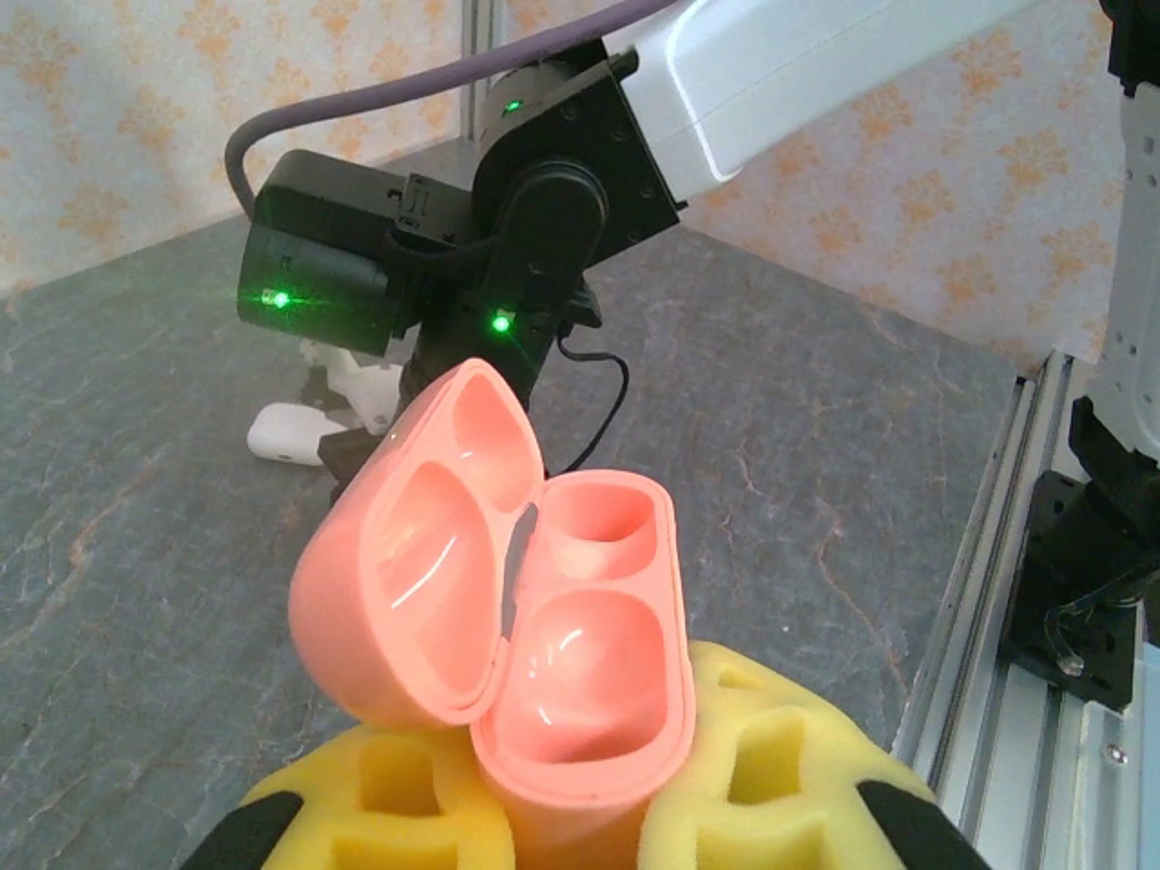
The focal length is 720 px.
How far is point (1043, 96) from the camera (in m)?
0.61
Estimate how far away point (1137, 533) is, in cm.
41.4
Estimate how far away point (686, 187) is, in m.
0.24
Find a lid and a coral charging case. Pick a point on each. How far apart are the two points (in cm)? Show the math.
Lid: pixel (432, 551), depth ~ 7.5 cm
Coral charging case: pixel (577, 707), depth ~ 7.3 cm
Offset in the image plane ~ 2.2 cm
Depth offset = 7.5 - 7.3 = 0.2 cm
Distance = sqrt(offset in the image plane**2 + depth offset**2) = sqrt(2.2**2 + 0.2**2) = 2.2 cm
